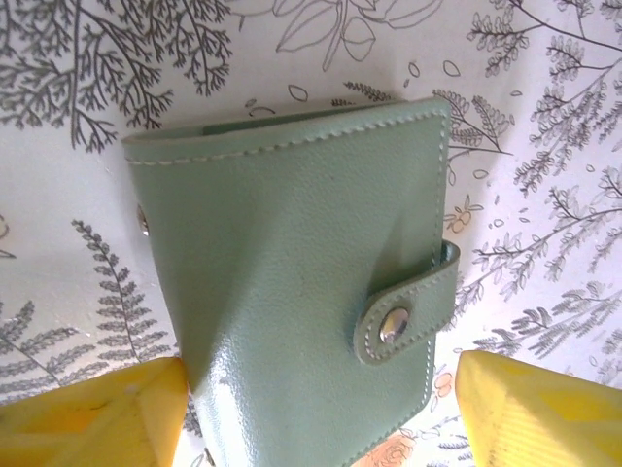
- Compare the card holder at pixel (301, 264) with the surface at (548, 62): which one is closer to the camera? Tell me briefly.
- Looks like the card holder at pixel (301, 264).
- does the surface at (214, 343) exceed 2 in in distance from the camera
Write 1 for yes and 0 for no.
- 1
- What's the spatial distance between the surface at (214, 343) and the card holder at pixel (301, 264)? (Unit: inches) Tell me briefly.
- I'd say 1.0 in.
- Let me know whether the surface at (277, 314) is farther from the camera than 2 in. Write 1 for yes and 0 for no.
- 1
- Between the surface at (65, 64) and the surface at (353, 343), what's closest to the camera? Tell me briefly.
- the surface at (65, 64)
- Range to the surface at (243, 336)? (Unit: inches) Tell me briefly.
- The surface at (243, 336) sits about 3.3 in away.
- Not the pixel distance, the real one: how far is the surface at (353, 343) from the surface at (106, 363)? (Unit: inches) Tell me briefly.
- Roughly 2.5 in in a straight line.
